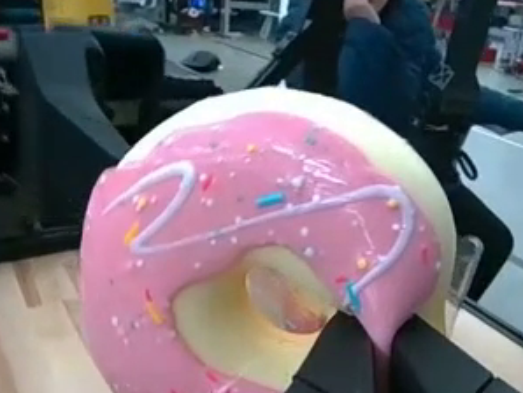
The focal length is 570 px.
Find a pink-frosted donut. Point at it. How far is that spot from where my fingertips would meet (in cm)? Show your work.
Where the fingertips would meet: at (378, 327), depth ≈ 11.0 cm
Pink-frosted donut: at (253, 178), depth ≈ 9.4 cm
Forward = object depth − fingertip depth = 9.4 − 11.0 = -1.6 cm
Right of the fingertips ≈ -2.2 cm
Down from the fingertips ≈ -2.7 cm
Distance = √(forward² + right² + down²) = √((-1.6)² + (-2.2)² + (-2.7)²) = 3.8 cm
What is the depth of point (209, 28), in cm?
504.4
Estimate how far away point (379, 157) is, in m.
0.095
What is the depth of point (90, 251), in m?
0.104
